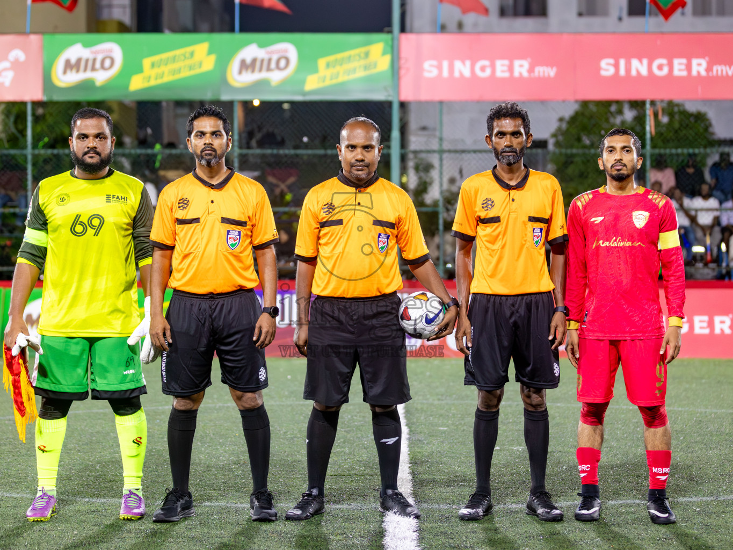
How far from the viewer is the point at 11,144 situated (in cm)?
1706

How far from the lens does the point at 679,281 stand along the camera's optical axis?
439 cm

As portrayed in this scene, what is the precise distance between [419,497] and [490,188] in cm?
182

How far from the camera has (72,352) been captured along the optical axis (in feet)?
14.3

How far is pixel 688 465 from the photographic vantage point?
549 cm

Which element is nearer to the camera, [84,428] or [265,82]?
[84,428]

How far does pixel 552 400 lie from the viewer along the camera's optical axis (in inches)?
315

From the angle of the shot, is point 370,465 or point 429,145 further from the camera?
point 429,145

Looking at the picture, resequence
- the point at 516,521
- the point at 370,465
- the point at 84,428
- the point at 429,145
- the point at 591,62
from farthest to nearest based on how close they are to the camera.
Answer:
the point at 429,145 > the point at 591,62 > the point at 84,428 > the point at 370,465 > the point at 516,521

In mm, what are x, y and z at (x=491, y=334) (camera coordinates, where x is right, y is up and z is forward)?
(675, -320, 4442)

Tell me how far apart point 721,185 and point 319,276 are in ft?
38.5

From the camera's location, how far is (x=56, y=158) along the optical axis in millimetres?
15339

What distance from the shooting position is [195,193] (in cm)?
436

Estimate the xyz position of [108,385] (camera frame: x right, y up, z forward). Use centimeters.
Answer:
(-137, -59, 436)

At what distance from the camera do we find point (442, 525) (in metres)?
4.23

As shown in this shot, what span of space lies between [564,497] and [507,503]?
373 mm

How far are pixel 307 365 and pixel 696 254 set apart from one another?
1041 cm

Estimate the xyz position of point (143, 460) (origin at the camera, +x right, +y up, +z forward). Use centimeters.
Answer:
(-123, -102, 451)

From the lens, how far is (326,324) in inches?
173

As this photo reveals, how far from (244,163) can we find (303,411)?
449 inches

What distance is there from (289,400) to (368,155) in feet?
13.7

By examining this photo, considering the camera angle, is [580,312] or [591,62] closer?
[580,312]

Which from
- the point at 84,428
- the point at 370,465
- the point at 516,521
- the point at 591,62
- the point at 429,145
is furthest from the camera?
the point at 429,145
